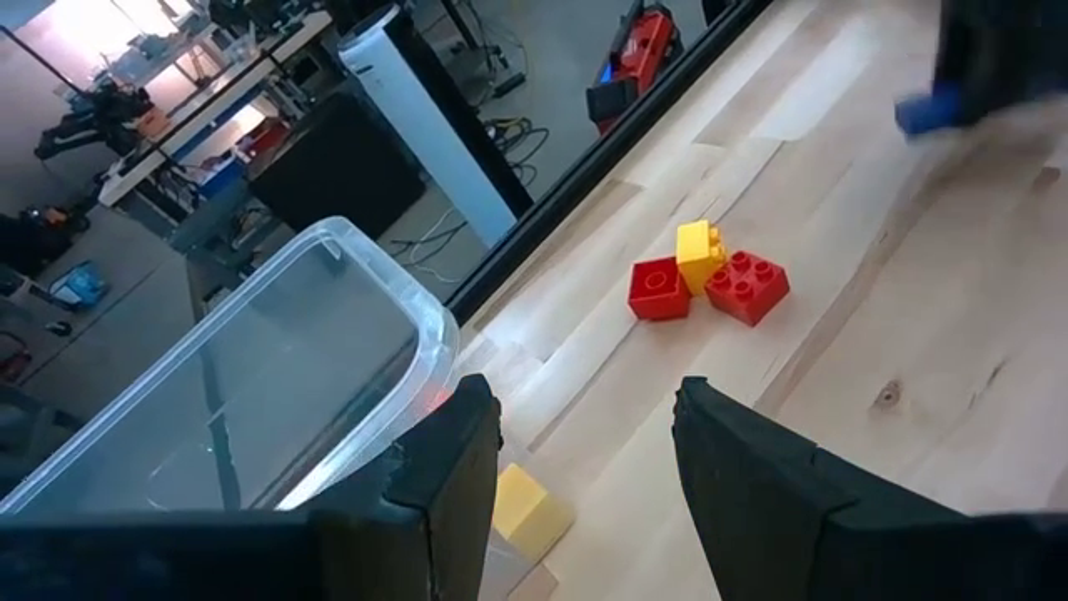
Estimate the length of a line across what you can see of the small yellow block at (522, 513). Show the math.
Physical size: about 3.0 cm
Edges: (503, 536), (544, 489)
Size in the image = sqrt((544 - 503)^2 + (536 - 489)^2) = 62 px
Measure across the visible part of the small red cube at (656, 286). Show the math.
Physical size: about 3.7 cm
Edges: (653, 261), (661, 319)
Size in the image = sqrt((661 - 653)^2 + (319 - 261)^2) = 59 px
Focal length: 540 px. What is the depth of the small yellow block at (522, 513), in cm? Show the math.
Depth = focal length * physical size / size in the image = 540 * 3.0 / 62 = 26.1 cm
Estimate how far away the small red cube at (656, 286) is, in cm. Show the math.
Depth = focal length * physical size / size in the image = 540 * 3.7 / 59 = 33.9 cm
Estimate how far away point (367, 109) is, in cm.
237.1
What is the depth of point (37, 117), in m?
3.558
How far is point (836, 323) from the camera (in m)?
0.278
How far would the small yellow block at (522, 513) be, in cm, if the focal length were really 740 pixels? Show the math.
Depth = focal length * physical size / size in the image = 740 * 3.0 / 62 = 35.8 cm
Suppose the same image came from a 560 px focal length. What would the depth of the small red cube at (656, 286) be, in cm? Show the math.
Depth = focal length * physical size / size in the image = 560 * 3.7 / 59 = 35.1 cm
